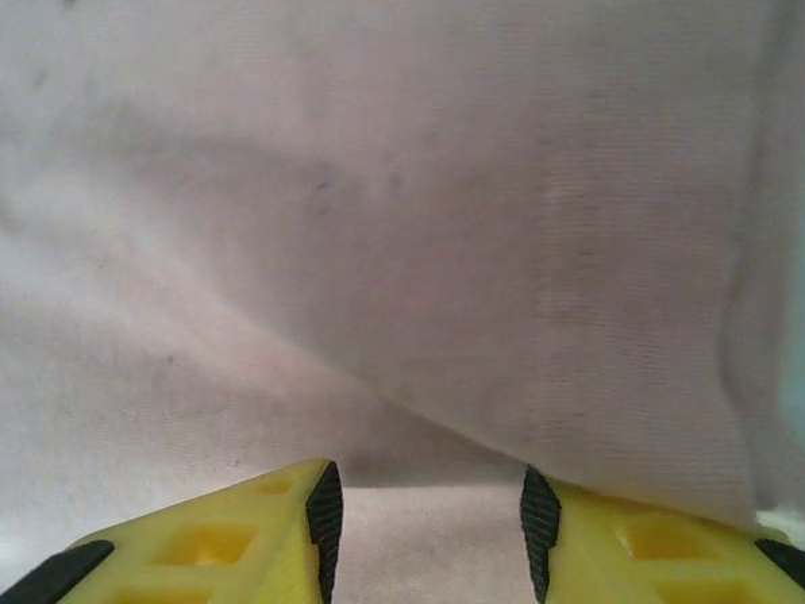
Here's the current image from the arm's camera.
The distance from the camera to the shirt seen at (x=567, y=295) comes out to three inches.
